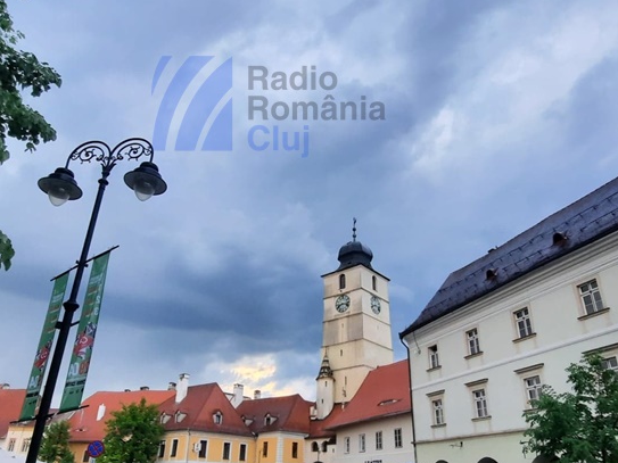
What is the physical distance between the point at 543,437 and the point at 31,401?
14715 mm

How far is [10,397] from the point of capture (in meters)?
64.1

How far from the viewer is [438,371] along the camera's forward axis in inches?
1147

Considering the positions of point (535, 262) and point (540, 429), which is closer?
point (540, 429)

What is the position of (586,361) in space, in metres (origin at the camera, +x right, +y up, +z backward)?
(9.98, -4.69, -17.61)

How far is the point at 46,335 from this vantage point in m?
8.42

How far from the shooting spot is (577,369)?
16.1m

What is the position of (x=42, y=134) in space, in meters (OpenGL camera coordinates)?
(-4.06, 1.45, -8.09)

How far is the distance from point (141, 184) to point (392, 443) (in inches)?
1359

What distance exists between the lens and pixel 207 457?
5165 centimetres

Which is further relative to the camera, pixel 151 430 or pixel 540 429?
pixel 151 430

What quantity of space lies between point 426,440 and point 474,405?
15.1 ft

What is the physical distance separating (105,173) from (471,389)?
74.5 feet

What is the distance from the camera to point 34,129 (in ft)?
26.2

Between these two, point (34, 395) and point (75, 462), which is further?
point (75, 462)

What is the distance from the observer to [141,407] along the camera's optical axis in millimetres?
50615

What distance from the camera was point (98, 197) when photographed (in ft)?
31.6

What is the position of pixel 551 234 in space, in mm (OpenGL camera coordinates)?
(12684, -254, -26181)

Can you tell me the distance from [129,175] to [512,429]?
2156 centimetres

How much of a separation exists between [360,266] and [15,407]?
46782mm

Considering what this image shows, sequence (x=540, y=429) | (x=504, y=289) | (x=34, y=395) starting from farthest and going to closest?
(x=504, y=289) > (x=540, y=429) > (x=34, y=395)

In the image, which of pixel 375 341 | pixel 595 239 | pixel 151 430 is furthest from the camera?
pixel 375 341

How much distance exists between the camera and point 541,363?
22.6 metres
